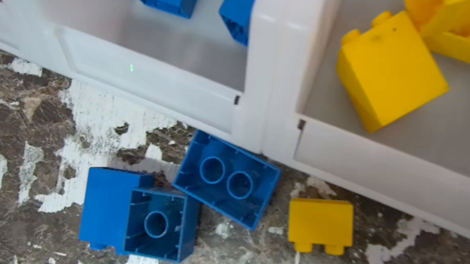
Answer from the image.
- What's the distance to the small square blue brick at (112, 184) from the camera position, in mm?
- Somewhere near 168 mm.
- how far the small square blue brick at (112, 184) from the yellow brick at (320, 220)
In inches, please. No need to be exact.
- 4 in
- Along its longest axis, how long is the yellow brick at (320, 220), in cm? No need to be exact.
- I'd put the yellow brick at (320, 220) at 3 cm.
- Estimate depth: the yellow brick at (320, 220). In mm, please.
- Close to 152 mm.
